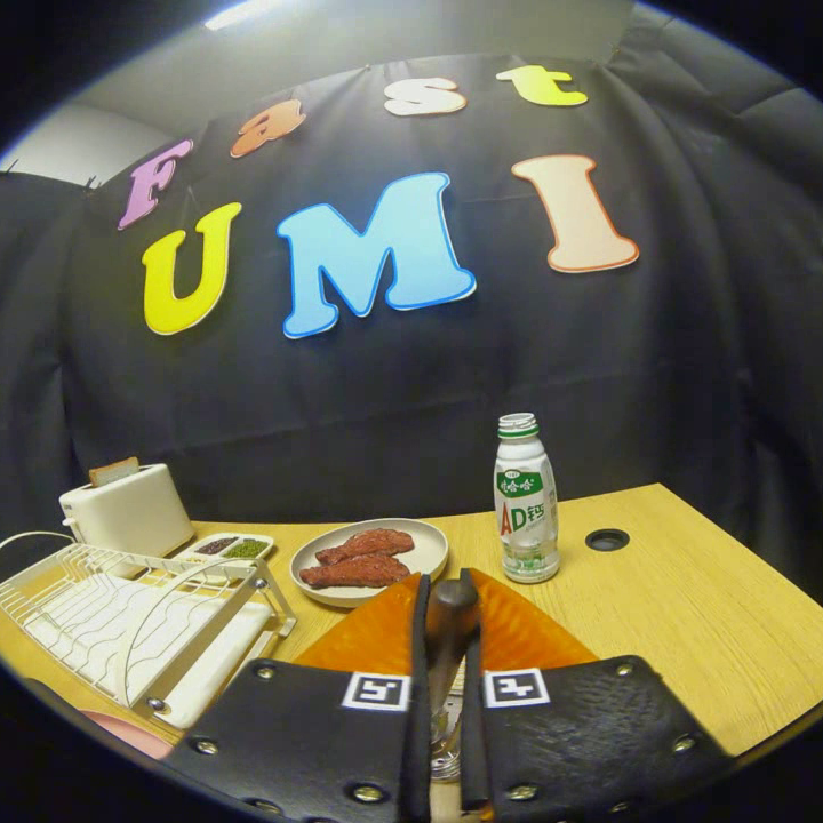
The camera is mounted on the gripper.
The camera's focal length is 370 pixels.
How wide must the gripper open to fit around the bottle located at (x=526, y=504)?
2.3 in

